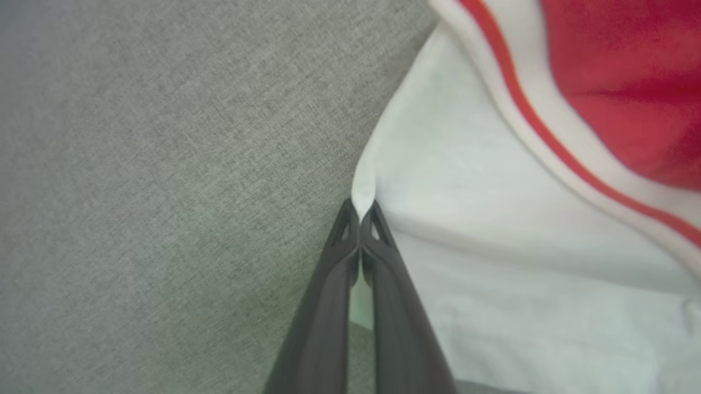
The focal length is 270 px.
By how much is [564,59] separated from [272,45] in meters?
0.097

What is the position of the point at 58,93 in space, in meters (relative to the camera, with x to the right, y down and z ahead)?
(-0.137, -0.045, 0.118)

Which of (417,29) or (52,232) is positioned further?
(52,232)

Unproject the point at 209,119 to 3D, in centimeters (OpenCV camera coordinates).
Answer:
(-5.4, -2.7, 10.2)

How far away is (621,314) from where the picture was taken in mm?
82

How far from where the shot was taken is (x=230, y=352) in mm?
107

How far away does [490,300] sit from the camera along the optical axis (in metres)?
0.090

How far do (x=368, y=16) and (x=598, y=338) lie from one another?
133 millimetres

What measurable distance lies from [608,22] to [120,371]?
23.4 cm

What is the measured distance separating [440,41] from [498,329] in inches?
3.89

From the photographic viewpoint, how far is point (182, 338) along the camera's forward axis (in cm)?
11.0

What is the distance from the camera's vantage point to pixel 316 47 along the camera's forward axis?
9.3 centimetres

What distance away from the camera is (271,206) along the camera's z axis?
9.9 cm

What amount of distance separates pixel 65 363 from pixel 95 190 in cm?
9.5

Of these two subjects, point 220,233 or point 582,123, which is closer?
point 582,123

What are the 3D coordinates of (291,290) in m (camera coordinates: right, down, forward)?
(-0.022, 0.038, 0.100)

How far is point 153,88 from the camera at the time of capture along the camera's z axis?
106mm

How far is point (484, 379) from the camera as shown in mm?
92

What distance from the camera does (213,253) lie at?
104 millimetres

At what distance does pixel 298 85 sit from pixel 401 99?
37mm

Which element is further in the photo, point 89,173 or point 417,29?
point 89,173
